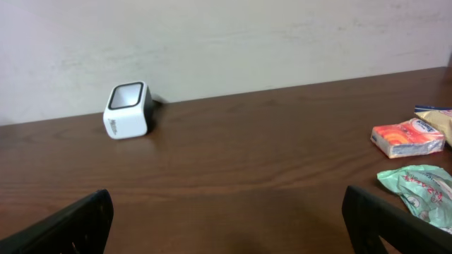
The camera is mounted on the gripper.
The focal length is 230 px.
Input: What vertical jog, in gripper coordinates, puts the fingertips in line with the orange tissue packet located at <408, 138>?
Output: down: 8.6 centimetres
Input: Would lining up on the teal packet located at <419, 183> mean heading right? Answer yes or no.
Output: yes
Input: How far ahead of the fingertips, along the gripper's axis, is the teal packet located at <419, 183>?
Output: 13.6 centimetres
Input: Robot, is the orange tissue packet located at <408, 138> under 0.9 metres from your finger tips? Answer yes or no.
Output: yes
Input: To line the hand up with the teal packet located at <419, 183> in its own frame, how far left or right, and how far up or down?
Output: right: 22.0 centimetres and down: 9.4 centimetres
